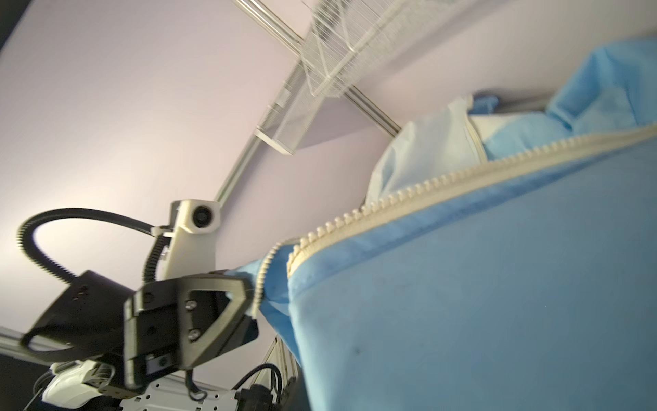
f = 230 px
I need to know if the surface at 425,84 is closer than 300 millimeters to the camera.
No
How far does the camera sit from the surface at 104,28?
57.1 centimeters
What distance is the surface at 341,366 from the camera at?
7.0 centimeters
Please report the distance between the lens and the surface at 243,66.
66.7 centimeters
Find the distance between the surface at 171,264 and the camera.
21.5 centimeters
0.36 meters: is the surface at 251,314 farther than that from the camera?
No
